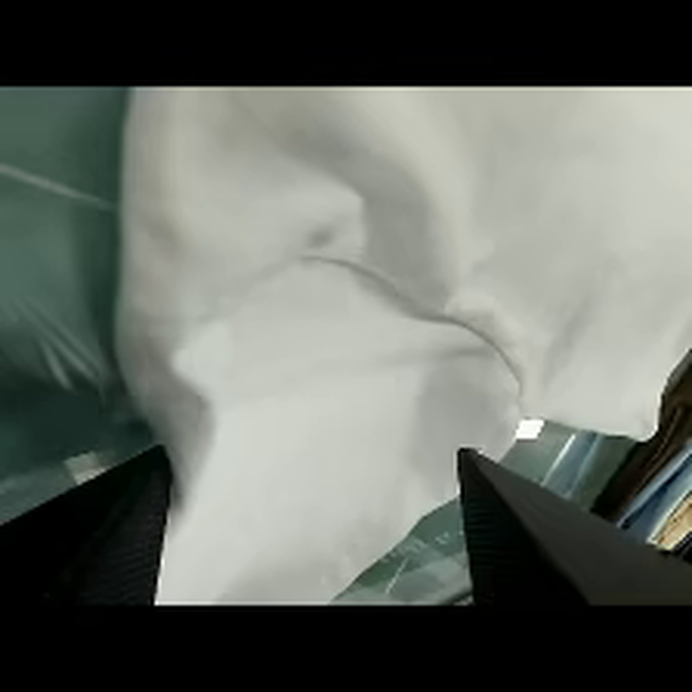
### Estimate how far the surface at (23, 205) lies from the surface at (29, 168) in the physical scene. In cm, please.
0.6 cm

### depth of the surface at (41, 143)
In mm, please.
118 mm

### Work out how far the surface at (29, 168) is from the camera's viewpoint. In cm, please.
11.8 cm

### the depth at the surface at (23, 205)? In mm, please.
121 mm

